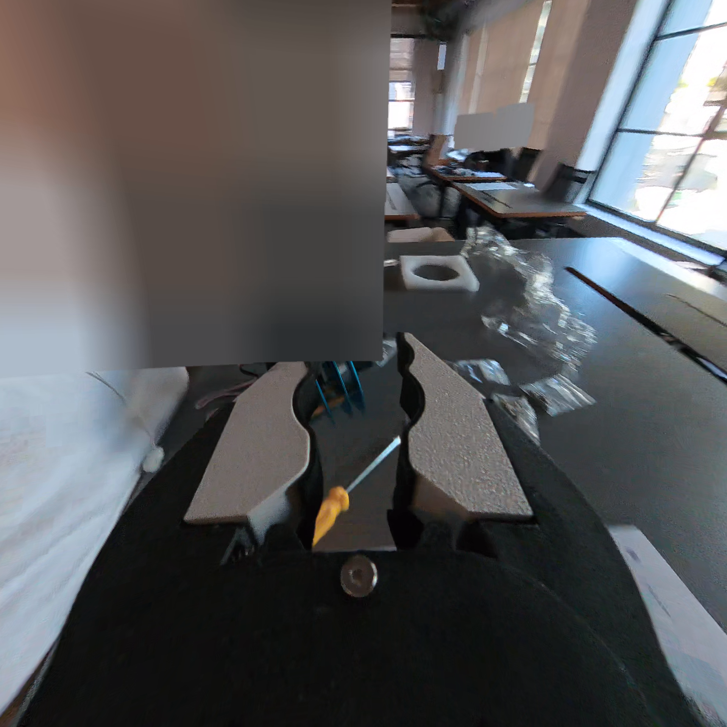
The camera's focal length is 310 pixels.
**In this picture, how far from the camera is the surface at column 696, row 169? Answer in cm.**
about 306.0 centimetres

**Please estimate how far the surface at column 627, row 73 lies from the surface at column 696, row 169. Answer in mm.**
about 1522 millimetres

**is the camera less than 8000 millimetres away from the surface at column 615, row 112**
yes

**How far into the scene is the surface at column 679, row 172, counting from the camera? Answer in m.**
about 3.221 metres

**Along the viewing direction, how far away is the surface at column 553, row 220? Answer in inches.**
about 103.0 inches

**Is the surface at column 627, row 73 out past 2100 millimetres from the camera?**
yes

